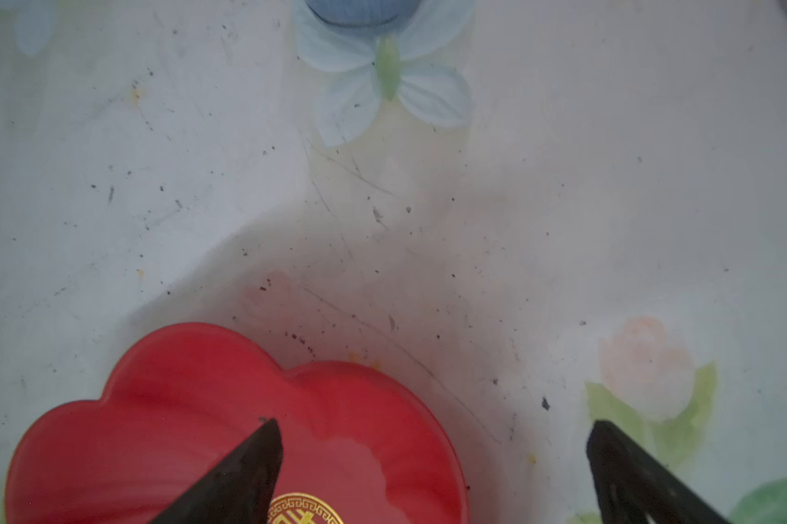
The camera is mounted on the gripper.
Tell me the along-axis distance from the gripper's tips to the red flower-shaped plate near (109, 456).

36 mm

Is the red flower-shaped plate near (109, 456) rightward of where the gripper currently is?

Nope

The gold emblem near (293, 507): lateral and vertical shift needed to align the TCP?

78 mm to the left, 106 mm down

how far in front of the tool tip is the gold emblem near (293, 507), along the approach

38 mm

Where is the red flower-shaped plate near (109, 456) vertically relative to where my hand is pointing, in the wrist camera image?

59 mm down

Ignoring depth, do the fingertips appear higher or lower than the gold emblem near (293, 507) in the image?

Higher

